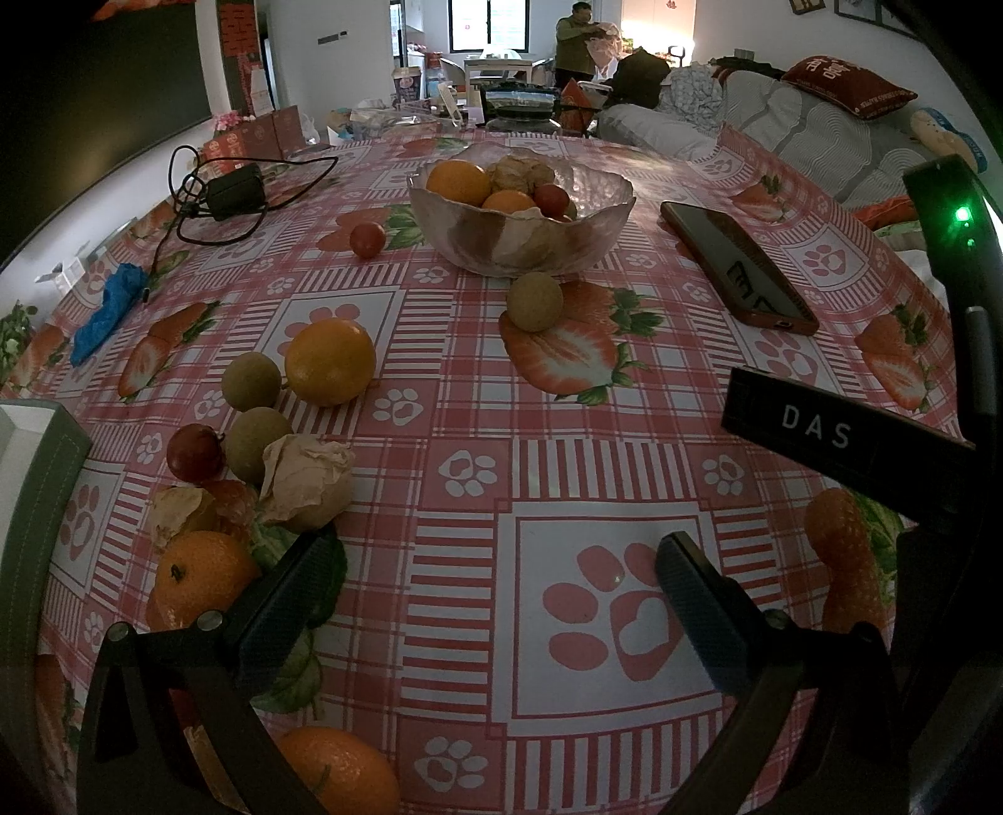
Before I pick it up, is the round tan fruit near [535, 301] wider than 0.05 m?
No.
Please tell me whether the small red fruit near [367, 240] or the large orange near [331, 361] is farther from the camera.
small red fruit
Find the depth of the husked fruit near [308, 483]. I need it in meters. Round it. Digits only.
0.10
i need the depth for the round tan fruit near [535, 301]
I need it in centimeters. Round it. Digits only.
15
